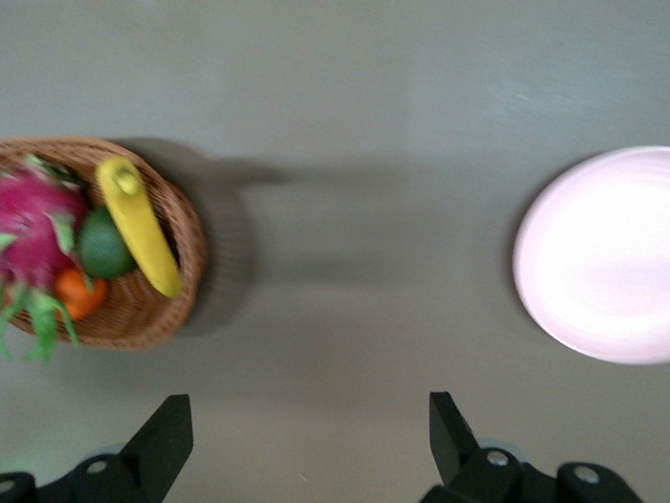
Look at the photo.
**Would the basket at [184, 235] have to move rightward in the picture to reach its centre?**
yes

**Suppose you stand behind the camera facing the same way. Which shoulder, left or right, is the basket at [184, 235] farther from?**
right

